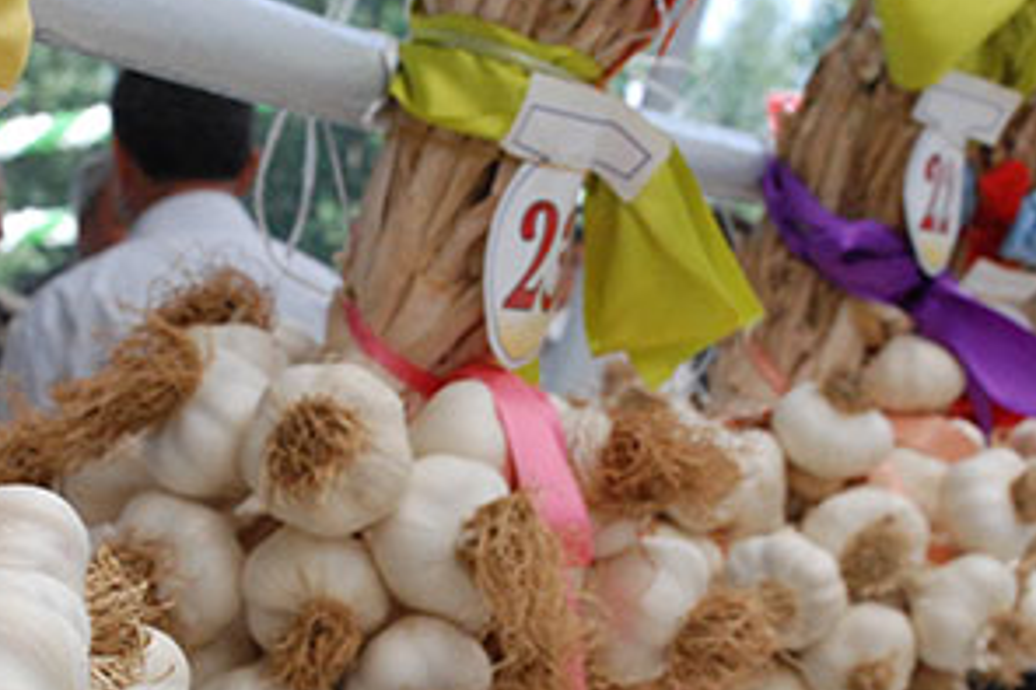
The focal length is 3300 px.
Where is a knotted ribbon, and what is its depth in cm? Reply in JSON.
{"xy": [579, 555], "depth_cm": 102.2}
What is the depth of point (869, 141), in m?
1.316
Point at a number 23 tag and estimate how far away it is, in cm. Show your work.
Location: (526, 260)
Opposite edges: (505, 366), (547, 166)
Span in pixels = sqrt((547 - 505)^2 + (366 - 166)^2) = 204 px
Physical span: about 6.5 cm
Depth = focal length * physical span / span in pixels = 3300 * 6.5 / 204 = 105.1 cm
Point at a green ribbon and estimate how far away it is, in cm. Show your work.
Location: (624, 239)
Opposite edges: (418, 12), (719, 337)
Span in pixels = sqrt((719 - 418)^2 + (337 - 12)^2) = 443 px
Physical span: about 14.9 cm
Depth = focal length * physical span / span in pixels = 3300 * 14.9 / 443 = 111.0 cm
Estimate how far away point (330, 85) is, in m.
1.014
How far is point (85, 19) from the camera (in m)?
0.899
